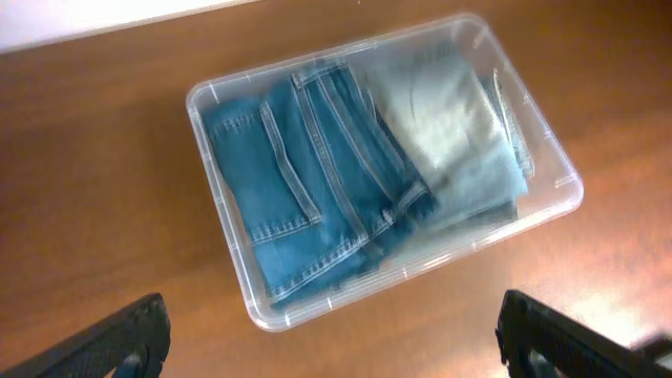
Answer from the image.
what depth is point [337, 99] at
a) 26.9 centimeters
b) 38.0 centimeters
b
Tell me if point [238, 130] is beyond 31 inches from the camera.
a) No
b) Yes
a
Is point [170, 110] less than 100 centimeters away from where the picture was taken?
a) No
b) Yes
b
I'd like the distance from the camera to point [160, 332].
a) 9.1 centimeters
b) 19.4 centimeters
a
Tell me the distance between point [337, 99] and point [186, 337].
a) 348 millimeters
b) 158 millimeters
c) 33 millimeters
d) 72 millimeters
a
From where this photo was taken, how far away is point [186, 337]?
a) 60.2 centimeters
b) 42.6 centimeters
b
